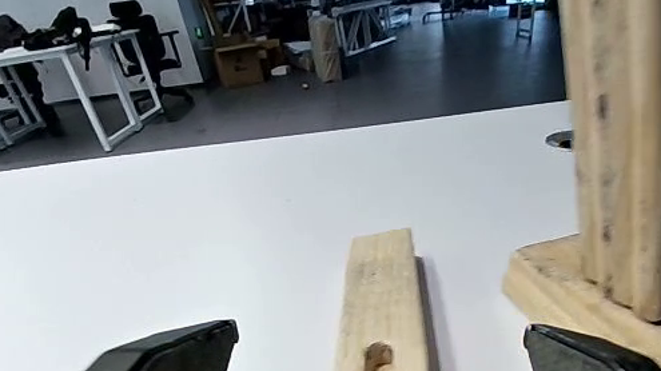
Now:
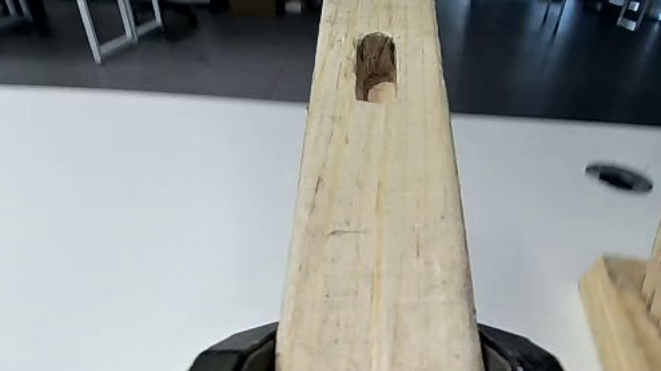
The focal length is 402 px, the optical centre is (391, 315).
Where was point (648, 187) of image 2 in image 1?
hidden
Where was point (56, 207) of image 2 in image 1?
[25, 257]
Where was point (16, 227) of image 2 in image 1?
out of view
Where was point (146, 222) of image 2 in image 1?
[105, 256]
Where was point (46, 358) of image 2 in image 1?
out of view
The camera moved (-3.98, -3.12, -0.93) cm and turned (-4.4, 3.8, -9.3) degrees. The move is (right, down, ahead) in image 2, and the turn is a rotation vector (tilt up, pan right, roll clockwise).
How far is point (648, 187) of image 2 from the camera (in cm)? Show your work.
Match in image 1: hidden, so can't triangulate
Depth ≈ 37.6 cm
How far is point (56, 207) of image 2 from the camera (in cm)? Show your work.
Match in image 1: (25, 257)
Lens distortion: small
With the camera's turn undone = (25, 257) rotated by (4.4, -3.8, 9.3) degrees = (-17, 154)
Disparity in x = -17 − 56 = -73 px
Pixels from centre = -17 − 391 = -408 px
Depth = (focal length × move right − pixels from centre × move ahead) ÷ disparity = (402 × (-3.98) − (-408) × (-0.93)) ÷ (-73) = (-1599.96 − 379.44) ÷ (-73) = -1979.4 ÷ (-73) = 27.1 cm
